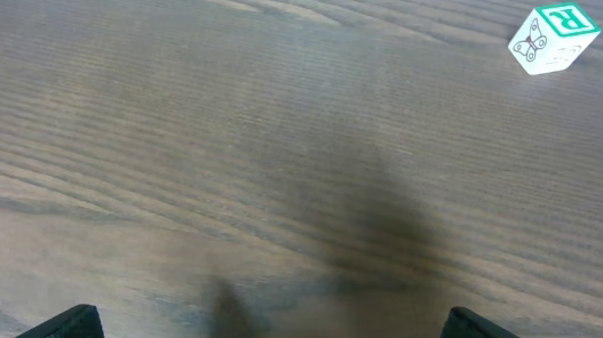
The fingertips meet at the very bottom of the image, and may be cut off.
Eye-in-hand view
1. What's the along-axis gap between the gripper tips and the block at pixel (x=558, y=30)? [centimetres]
17.4
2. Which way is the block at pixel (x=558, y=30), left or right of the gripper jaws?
right
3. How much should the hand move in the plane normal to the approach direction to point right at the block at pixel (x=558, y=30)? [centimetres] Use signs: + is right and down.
[17.7, -6.4]
